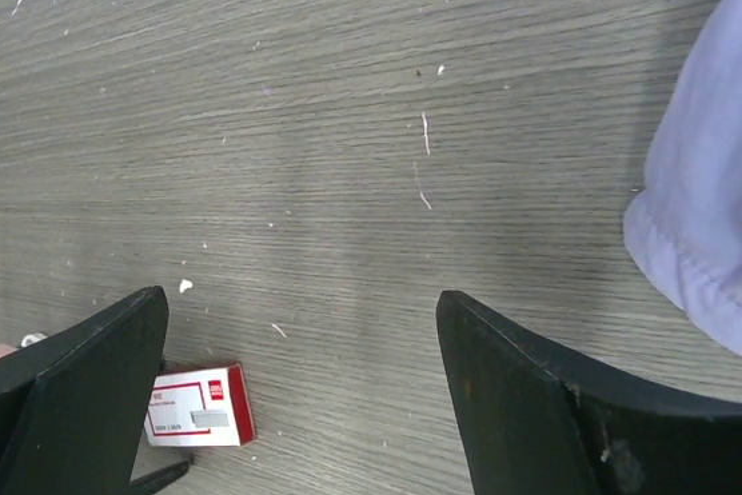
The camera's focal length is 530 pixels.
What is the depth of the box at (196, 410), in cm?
27.6
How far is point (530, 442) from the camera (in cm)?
8.8
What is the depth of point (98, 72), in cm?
31.6
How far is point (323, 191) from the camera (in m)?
0.235
